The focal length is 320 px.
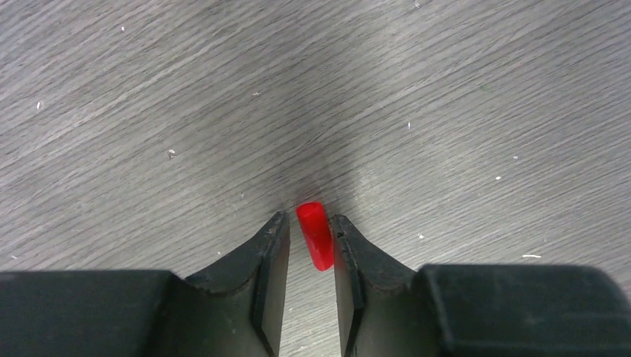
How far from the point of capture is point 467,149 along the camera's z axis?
0.468 ft

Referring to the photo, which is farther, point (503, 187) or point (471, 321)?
point (503, 187)

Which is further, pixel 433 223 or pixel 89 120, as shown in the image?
pixel 433 223

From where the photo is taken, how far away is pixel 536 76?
5.24 inches

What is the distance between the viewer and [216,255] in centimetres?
15.6

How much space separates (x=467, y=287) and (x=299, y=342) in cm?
16.7

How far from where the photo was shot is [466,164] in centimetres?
14.5

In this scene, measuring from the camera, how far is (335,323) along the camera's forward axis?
0.174 meters

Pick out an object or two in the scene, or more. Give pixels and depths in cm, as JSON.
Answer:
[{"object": "red pen cap", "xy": [316, 238], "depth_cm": 14.5}]

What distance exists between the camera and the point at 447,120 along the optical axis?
0.138 metres

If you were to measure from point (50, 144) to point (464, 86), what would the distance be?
17.5 centimetres

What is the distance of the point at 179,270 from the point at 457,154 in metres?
0.143

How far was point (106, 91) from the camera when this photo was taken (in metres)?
0.128

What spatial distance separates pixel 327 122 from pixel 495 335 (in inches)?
4.48

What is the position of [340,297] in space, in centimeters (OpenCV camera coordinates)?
(0.9, 3.9, 10.8)

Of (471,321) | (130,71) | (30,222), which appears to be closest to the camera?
(471,321)

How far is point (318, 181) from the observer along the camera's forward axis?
5.70 inches

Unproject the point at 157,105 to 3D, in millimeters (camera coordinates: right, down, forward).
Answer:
(-64, -31, 130)
